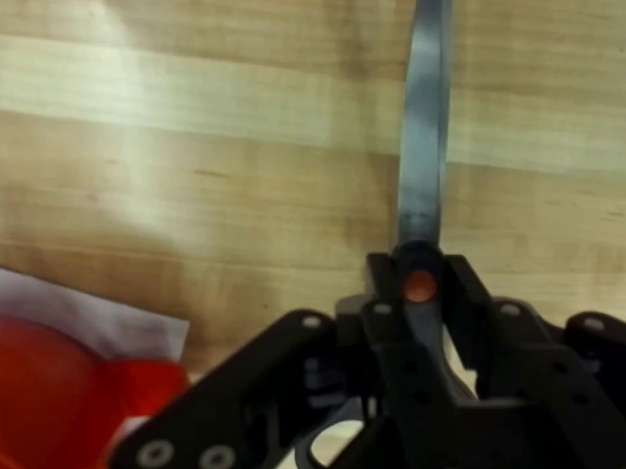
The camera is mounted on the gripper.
[INFO] lens-to-spot at pixel 0,141 distance: 18.8 cm
[INFO] the spot at pixel 173,157 depth: 18.6 cm
[INFO] the spot at pixel 134,288 depth (from camera): 20.6 cm
[INFO] distance from the spot at pixel 251,266 to the spot at pixel 173,157: 5.3 cm
[INFO] camera-to-spot at pixel 251,266 distance: 19.9 cm
